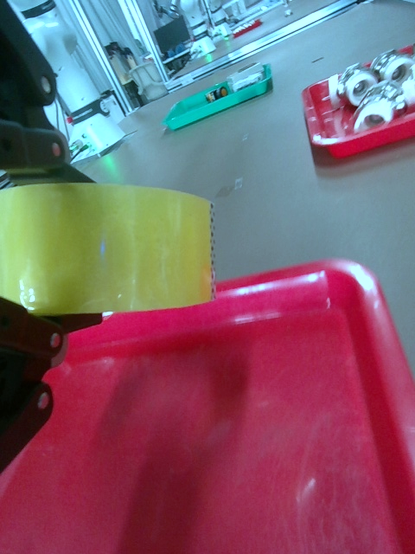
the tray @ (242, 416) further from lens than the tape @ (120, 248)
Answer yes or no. Yes
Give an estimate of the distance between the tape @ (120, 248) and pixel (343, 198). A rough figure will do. 305 millimeters
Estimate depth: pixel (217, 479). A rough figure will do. 194 millimeters
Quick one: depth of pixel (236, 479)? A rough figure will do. 189 millimeters
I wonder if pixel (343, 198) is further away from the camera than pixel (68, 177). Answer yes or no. Yes
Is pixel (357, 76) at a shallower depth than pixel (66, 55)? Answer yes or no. Yes
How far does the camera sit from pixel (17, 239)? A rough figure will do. 124 millimeters
